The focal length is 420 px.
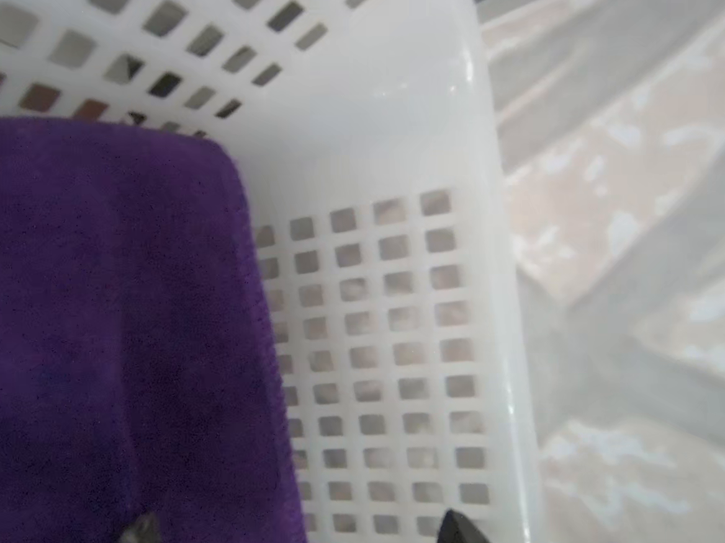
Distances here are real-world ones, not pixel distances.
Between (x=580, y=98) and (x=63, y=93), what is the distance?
0.460ft

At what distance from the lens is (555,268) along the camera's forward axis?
14.5cm

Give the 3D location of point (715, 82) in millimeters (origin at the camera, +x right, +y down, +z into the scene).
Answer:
(90, -46, 129)

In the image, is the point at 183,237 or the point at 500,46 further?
the point at 500,46

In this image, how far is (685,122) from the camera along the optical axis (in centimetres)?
13.2

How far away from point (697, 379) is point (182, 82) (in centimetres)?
15.6

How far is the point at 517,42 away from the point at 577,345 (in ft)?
0.299

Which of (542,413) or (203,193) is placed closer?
(203,193)

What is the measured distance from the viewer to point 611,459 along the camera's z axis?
0.140 metres

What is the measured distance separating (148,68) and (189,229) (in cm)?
3.5

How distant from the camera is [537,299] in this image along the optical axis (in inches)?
5.78

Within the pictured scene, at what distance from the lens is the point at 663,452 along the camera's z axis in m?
0.135

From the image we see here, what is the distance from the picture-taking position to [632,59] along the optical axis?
13.5 cm

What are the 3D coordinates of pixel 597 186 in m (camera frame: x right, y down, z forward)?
(0.068, -0.023, 0.140)

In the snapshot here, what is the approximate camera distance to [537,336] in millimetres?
147

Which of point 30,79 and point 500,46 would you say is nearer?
point 30,79

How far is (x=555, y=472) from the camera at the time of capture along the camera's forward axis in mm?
146
